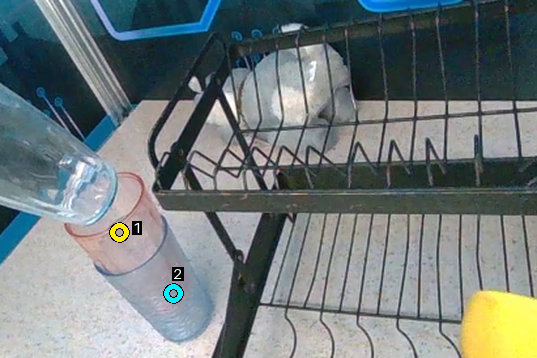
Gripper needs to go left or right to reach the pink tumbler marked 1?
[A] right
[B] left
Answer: B
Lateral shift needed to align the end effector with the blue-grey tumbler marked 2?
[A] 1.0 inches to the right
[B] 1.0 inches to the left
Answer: B
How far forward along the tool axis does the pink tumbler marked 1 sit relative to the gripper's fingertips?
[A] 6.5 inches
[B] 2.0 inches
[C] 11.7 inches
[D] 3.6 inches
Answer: C
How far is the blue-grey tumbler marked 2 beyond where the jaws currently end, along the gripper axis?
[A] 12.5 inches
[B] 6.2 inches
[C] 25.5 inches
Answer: A
